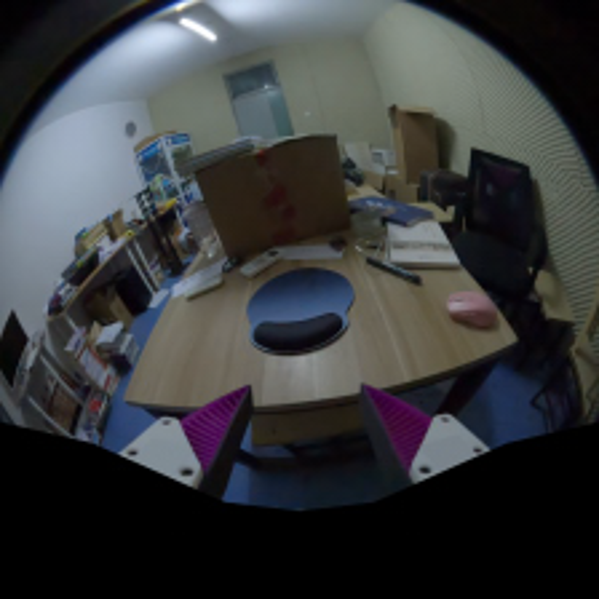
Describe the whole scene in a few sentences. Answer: A gripper with purple ridged fingers faces a light wooden desk in a cluttered office. The desk holds various small items, with a large piece of brown cardboard standing towards the back. Around it are crowded shelves, a dark chair and a blue floor.
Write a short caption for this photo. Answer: A two-fingered gripper waits in front of a busy desk in a cluttered office.
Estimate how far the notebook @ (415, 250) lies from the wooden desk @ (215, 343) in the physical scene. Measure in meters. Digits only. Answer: 0.51
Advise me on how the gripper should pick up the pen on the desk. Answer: Close the jaws gently across the middle of its barrel, then lift it straight up.
